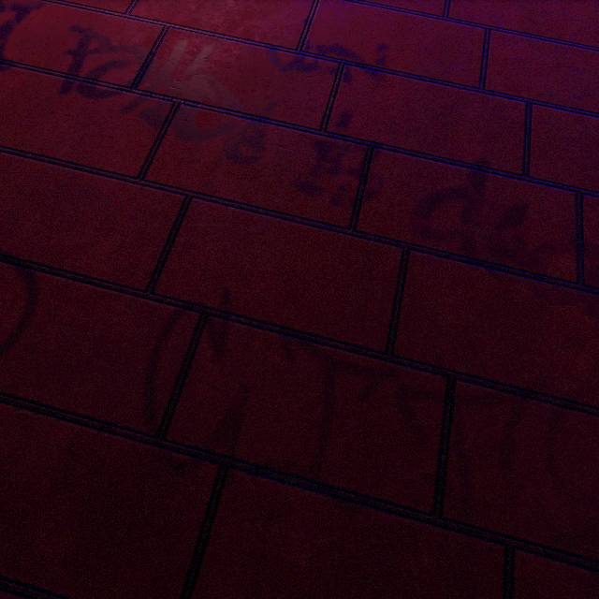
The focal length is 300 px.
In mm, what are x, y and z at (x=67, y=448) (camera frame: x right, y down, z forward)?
(-817, 527, 1057)

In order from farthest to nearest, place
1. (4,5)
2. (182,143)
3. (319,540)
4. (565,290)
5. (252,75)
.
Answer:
1. (4,5)
2. (252,75)
3. (182,143)
4. (565,290)
5. (319,540)

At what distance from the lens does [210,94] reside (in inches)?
60.4

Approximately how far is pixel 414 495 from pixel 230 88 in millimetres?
1993

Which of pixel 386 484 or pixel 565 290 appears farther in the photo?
pixel 565 290

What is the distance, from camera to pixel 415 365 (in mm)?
1168

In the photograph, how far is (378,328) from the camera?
3.96 feet

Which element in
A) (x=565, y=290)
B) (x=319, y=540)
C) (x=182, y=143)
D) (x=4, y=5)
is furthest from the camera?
(x=4, y=5)

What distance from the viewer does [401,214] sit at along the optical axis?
136 centimetres

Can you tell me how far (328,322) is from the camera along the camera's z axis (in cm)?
121

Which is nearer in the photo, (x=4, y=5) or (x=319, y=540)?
(x=319, y=540)

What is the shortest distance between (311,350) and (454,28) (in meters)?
2.02

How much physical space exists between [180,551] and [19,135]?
6.32 feet

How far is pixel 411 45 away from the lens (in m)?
1.67

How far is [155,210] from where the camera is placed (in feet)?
4.38

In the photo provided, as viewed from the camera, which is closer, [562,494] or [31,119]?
[562,494]

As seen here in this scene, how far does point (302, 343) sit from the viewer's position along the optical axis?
1182 mm

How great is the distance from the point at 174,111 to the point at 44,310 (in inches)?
43.2

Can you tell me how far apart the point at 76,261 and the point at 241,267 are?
27.3 inches

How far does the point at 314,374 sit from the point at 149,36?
2008 millimetres

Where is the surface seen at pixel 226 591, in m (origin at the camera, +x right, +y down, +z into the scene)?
(-0.23, 0.93, 0.95)

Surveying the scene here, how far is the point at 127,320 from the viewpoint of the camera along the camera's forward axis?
1.19 metres

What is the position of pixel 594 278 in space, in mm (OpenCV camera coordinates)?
(1273, -91, 1291)
